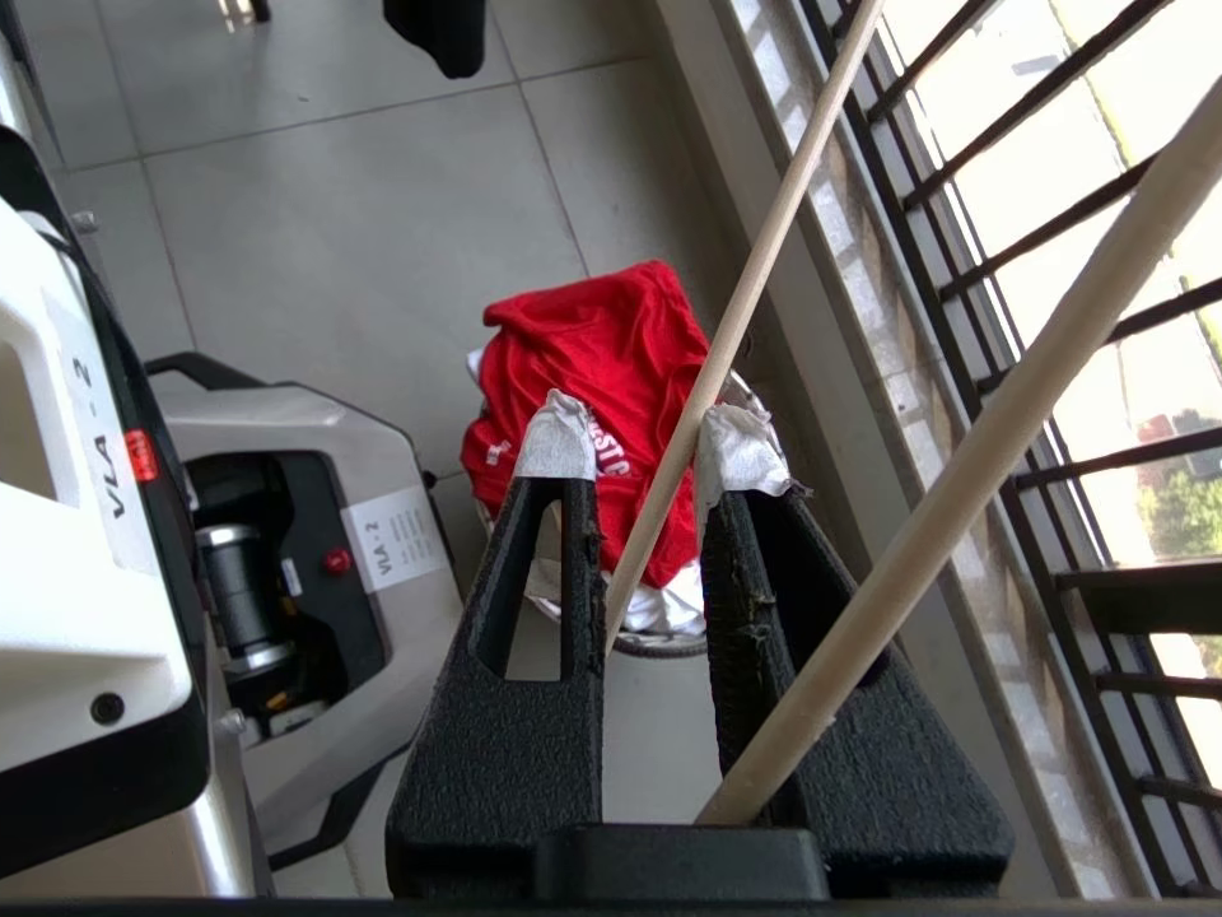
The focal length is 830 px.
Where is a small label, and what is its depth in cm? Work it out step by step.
Location: (399, 549)
Endpoints: (354, 552), (436, 524)
Size in pixels = √((436 − 354)² + (552 − 524)²) = 87 px
True size ≈ 10.0 cm
Distance from the camera = focal length × true size / size in pixels = 830 × 10.0 / 87 = 95.4 cm
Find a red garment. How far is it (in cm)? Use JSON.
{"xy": [597, 339], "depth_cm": 93.8}
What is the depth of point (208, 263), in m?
1.26
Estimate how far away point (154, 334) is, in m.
1.23
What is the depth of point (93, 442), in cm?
29.8
